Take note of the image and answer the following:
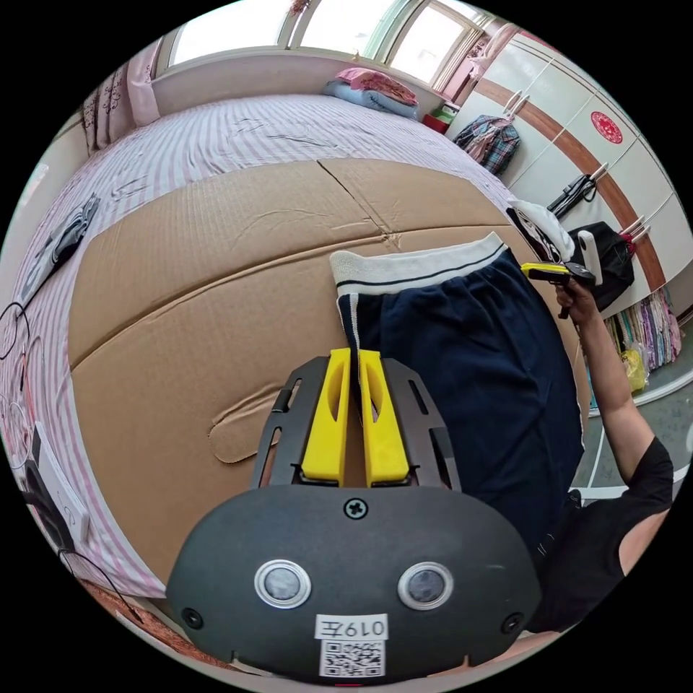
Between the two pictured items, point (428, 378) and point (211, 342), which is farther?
point (428, 378)

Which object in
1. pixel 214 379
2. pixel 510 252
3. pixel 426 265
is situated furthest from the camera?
pixel 510 252

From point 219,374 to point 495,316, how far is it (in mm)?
404

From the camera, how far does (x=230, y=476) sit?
0.152 meters

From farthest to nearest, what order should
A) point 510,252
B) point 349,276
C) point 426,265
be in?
point 510,252, point 426,265, point 349,276

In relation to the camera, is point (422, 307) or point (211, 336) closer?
point (211, 336)

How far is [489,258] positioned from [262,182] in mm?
471

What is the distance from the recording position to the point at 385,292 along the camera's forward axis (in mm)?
235

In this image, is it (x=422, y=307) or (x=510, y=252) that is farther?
(x=510, y=252)

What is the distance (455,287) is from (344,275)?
16.3 cm

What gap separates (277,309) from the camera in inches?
8.38

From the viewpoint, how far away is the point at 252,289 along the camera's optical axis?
21.1cm

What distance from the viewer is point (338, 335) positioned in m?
0.223

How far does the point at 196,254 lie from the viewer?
201 millimetres

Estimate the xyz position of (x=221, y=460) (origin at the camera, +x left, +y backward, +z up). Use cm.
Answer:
(12.1, -15.4, -10.2)

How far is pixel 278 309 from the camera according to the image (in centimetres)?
21.3

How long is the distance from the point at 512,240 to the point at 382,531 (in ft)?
2.748

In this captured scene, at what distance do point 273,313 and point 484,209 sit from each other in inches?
29.92

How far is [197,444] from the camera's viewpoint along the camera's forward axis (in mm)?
151

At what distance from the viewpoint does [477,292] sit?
0.938 feet

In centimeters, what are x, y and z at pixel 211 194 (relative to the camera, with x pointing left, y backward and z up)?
(23.3, -23.4, 26.7)

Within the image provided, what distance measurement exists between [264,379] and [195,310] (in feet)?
0.374

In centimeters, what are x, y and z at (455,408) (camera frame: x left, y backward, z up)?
(-13.1, -22.6, -7.0)
